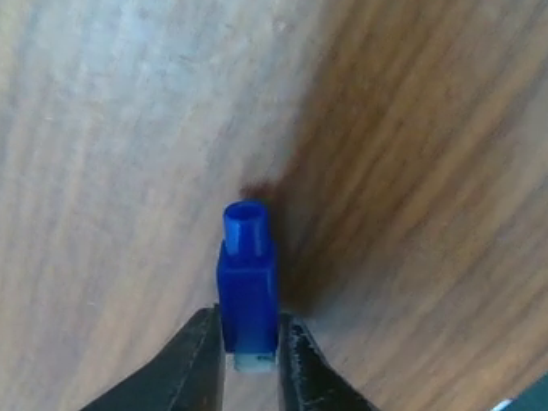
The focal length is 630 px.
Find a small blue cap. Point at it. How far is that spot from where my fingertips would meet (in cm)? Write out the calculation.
Where the fingertips would meet: at (249, 323), depth ~ 14.8 cm
Small blue cap: at (247, 266), depth ~ 12.8 cm
Ahead = object depth - fingertip depth = 12.8 - 14.8 = -2.0 cm
Right of the fingertips ~ 0.1 cm
Down from the fingertips ~ -1.5 cm
Straight-line distance = sqrt(ahead**2 + right**2 + down**2) = sqrt((-2.0)**2 + 0.1**2 + (-1.5)**2) = 2.5 cm
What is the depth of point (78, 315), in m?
0.168
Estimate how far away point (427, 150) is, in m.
0.118
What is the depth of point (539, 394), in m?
0.156
